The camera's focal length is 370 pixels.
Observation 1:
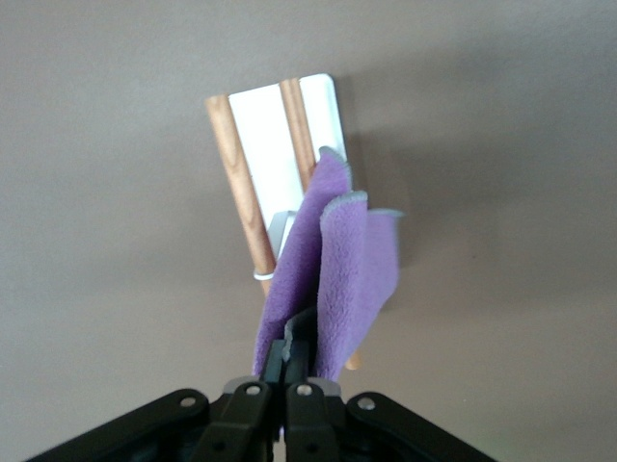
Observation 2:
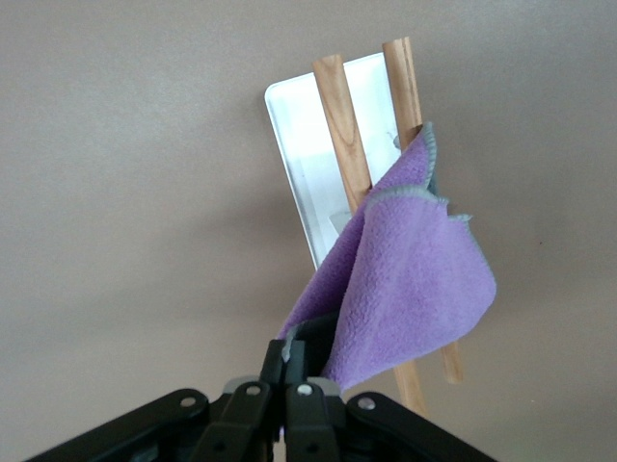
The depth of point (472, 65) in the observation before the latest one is 31.9 centimeters.
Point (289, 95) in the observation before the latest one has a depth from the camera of 23.8 centimeters.
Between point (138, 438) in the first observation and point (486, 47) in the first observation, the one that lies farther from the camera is point (486, 47) in the first observation.
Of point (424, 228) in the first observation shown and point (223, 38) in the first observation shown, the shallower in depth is point (223, 38) in the first observation shown.
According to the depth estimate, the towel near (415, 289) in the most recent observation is 20.7 centimeters from the camera.
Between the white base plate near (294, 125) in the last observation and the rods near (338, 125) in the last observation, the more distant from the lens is the white base plate.
